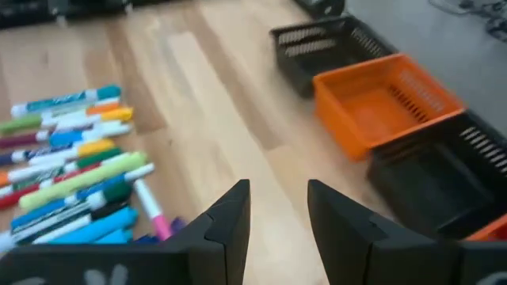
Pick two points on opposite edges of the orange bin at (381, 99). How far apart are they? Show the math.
Actual size ≈ 15.2 cm
Edges: (323, 124), (429, 75)
Apparent size = √((429 − 323)² + (124 − 75)²) = 117 px
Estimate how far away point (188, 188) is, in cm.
28.5
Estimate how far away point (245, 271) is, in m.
0.243
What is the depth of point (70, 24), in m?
0.428
